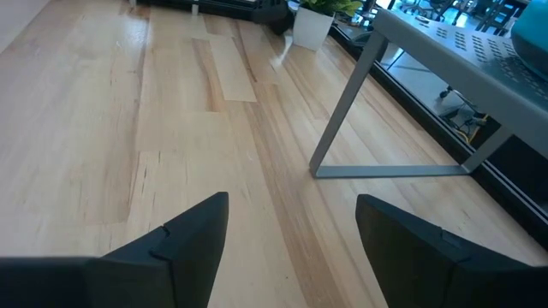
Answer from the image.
<question>The small grey metal stand at pixel (455, 61) sideways from the fingers: how far, in centimetres? Roughly is fine.</question>
<answer>right: 8cm</answer>
<question>The small grey metal stand at pixel (455, 61) — how far ahead of the fingertips along the approach axis, in centimetres? Roughly is fine.</question>
<answer>5cm</answer>
<question>End effector frame, image vertical: up or down toward the small grey metal stand at pixel (455, 61)?</question>
<answer>up</answer>
